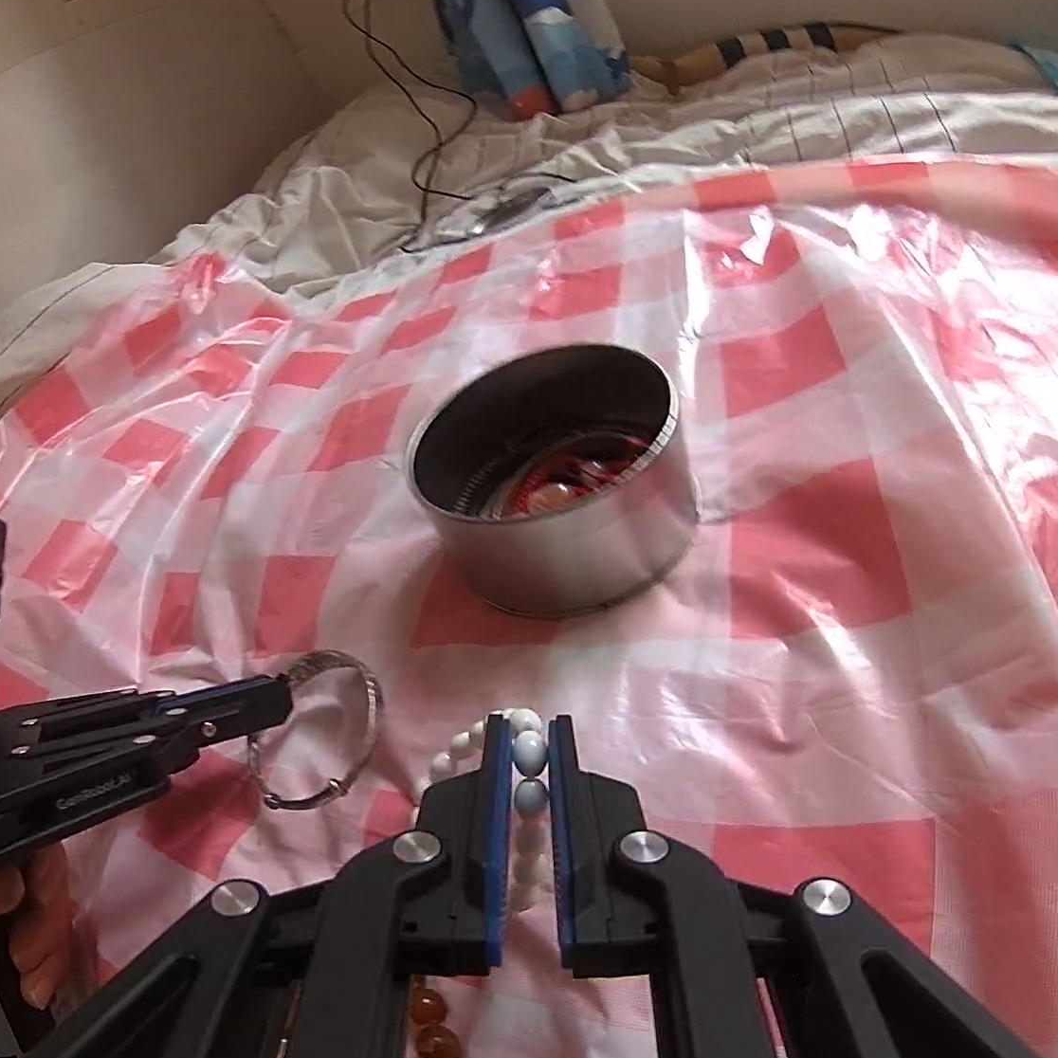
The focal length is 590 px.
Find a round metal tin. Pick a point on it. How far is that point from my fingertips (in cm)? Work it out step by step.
Where the fingertips would meet: at (534, 754), depth: about 12.9 cm
Round metal tin: at (575, 565), depth: about 18.0 cm
Ahead = object depth - fingertip depth = 18.0 - 12.9 = 5.1 cm
Right of the fingertips: about 1.3 cm
Down from the fingertips: about -4.5 cm
Total distance = sqrt(ahead^2 + right^2 + down^2) = sqrt(5.1^2 + 1.3^2 + (-4.5)^2) = 6.9 cm
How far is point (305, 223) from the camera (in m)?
0.578
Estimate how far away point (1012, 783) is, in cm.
9.2
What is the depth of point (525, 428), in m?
0.235
